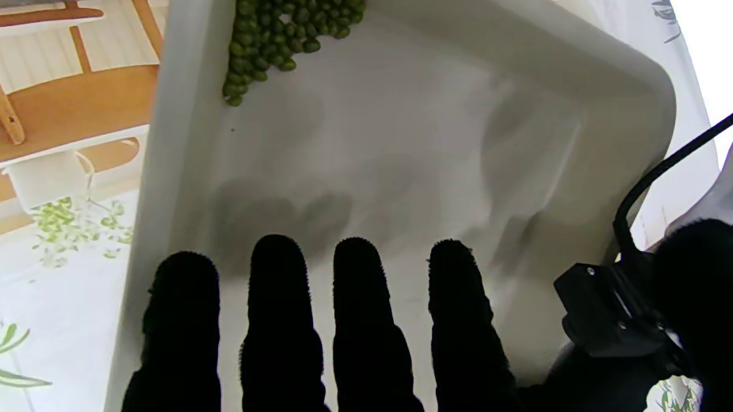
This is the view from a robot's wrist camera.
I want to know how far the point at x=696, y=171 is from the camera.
About 76.9 cm from the camera.
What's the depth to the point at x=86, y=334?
Around 30.6 cm.
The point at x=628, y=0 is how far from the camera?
Approximately 74.4 cm.
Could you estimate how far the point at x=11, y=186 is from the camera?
It's 31.9 cm away.
